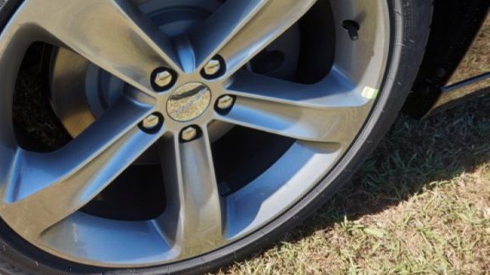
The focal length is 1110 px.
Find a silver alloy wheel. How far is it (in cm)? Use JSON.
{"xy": [194, 95], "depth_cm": 138.1}
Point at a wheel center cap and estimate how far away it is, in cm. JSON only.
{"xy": [188, 101], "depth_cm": 138.5}
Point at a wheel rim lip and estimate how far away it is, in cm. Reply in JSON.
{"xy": [170, 125], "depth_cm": 139.4}
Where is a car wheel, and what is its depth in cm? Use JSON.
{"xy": [152, 54], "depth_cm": 132.7}
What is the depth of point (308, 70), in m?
1.539
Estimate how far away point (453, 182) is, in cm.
172.2
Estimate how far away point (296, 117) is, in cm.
146.7
